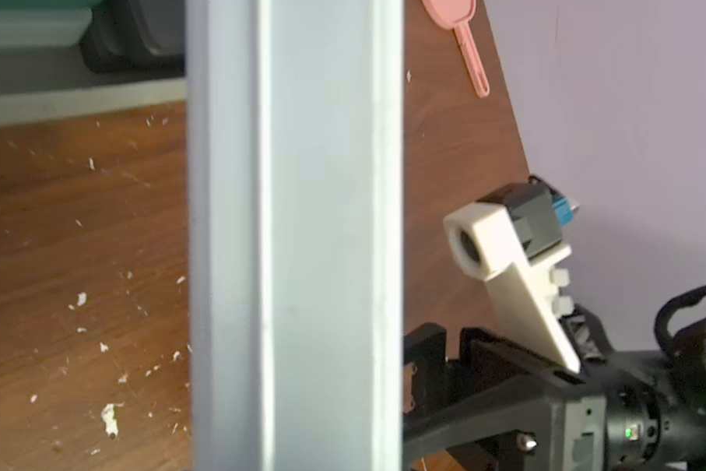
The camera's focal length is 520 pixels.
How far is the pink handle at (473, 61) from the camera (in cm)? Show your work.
Actual span ≈ 8.5 cm
Opposite edges: (460, 23), (485, 96)
Span in the image = sqrt((485 - 460)^2 + (96 - 23)^2) = 77 px
Distance from the camera = focal length * actual span / span in the image = 520 * 8.5 / 77 = 57.4 cm
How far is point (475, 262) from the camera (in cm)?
25.9
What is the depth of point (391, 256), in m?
0.069
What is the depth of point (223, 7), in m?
0.065
